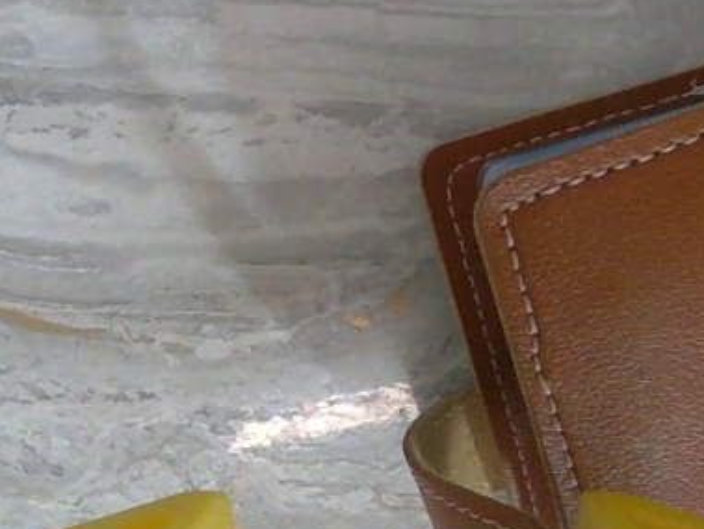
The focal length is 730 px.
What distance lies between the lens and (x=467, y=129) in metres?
0.115

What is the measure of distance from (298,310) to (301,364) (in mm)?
10

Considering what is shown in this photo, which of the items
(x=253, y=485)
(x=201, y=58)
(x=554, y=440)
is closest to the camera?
(x=554, y=440)

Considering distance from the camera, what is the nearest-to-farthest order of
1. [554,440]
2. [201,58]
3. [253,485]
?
[554,440]
[201,58]
[253,485]

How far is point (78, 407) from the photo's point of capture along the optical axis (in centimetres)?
13.3

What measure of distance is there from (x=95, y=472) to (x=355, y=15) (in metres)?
0.094

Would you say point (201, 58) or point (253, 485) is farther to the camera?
point (253, 485)

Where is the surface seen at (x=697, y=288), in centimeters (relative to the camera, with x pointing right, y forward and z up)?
(4.3, 8.9, -0.3)

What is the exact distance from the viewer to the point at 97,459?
0.447ft

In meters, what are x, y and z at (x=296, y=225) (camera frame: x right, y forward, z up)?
(-0.009, 0.121, 0.006)

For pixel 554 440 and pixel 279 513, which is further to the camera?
pixel 279 513

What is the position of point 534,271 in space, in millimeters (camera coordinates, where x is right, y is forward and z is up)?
(22, 86, -1)

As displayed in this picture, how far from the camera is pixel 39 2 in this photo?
112 mm

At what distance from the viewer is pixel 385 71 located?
0.112 metres

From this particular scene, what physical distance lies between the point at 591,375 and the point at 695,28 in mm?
58

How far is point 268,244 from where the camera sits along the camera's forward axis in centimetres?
12.2

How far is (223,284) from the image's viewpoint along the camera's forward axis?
0.408 feet

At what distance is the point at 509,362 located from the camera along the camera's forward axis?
9.7cm

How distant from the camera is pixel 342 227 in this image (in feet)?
0.395

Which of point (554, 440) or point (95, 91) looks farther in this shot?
point (95, 91)

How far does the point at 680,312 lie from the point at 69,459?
10.8 cm

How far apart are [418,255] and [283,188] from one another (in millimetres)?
25

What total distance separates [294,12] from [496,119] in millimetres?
35
